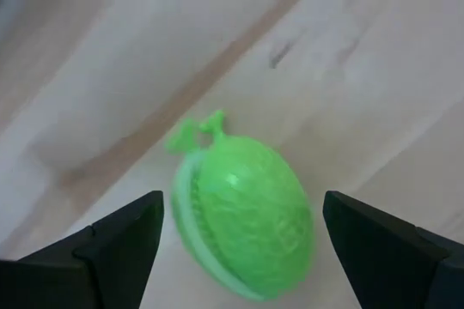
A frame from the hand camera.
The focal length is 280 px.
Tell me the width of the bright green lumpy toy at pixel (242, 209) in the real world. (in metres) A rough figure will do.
0.06 m.
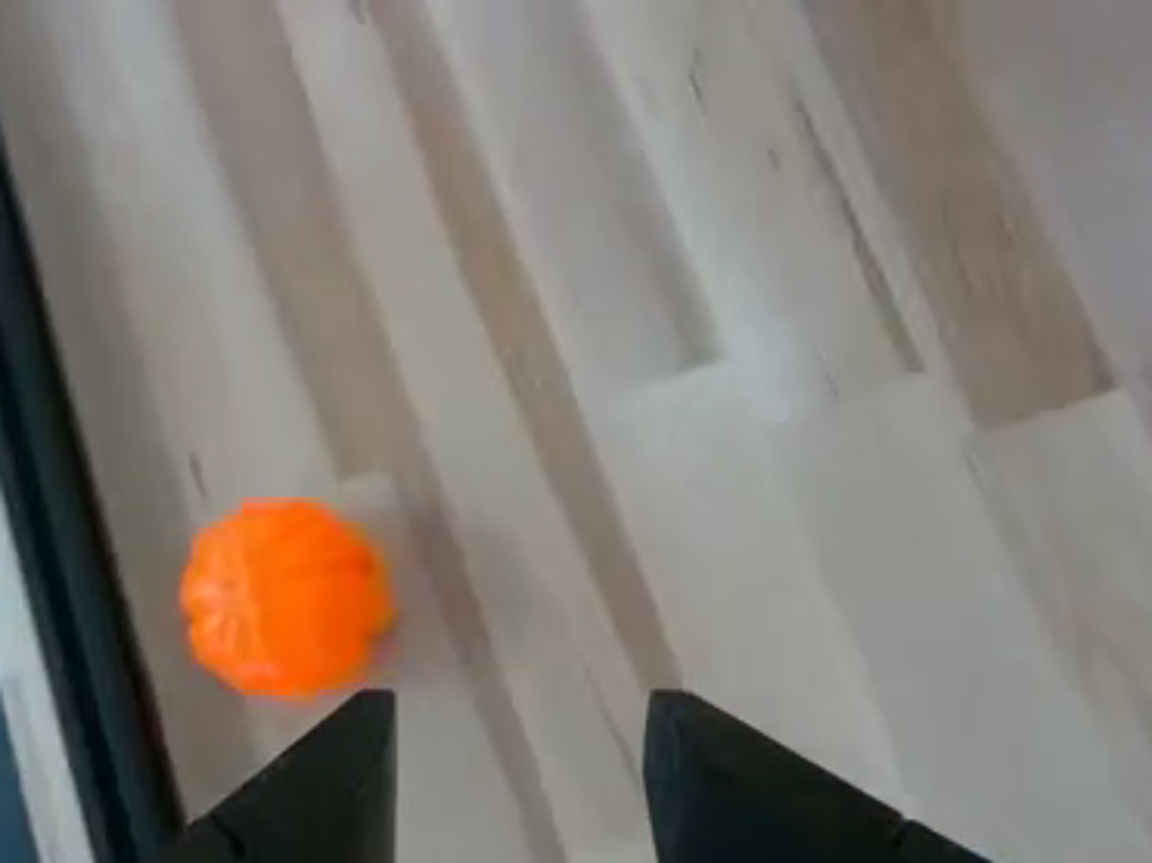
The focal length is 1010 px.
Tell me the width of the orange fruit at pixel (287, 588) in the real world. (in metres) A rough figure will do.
0.05 m.
